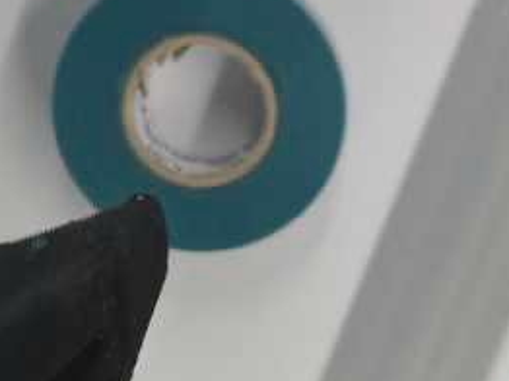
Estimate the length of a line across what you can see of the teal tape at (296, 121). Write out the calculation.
Real size ≈ 7.0 cm
Opposite edges: (70, 33), (330, 172)
Size in pixels = sqrt((330 - 70)^2 + (172 - 33)^2) = 295 px
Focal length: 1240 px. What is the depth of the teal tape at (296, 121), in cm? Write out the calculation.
Distance from the camera = focal length * real size / size in pixels = 1240 * 7.0 / 295 = 29.4 cm
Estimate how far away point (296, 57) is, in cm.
29.5
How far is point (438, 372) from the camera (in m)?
0.320
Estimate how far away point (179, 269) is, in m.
0.323
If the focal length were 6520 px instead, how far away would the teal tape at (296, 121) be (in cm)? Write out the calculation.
Distance from the camera = focal length * real size / size in pixels = 6520 * 7.0 / 295 = 154.7 cm
